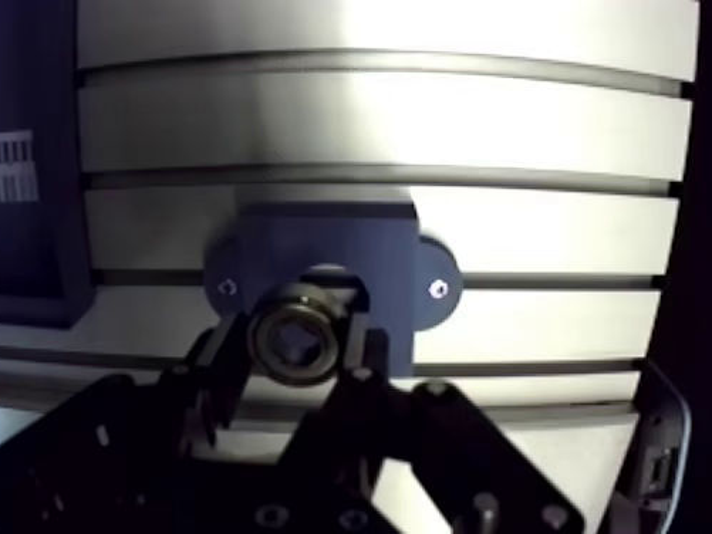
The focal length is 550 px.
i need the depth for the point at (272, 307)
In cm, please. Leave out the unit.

17.0

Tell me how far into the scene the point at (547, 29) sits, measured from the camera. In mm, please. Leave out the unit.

208

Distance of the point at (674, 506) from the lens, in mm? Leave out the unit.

271

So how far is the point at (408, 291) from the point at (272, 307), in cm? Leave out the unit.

7.6

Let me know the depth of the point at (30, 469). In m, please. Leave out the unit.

0.096

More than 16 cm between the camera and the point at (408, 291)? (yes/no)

Yes.

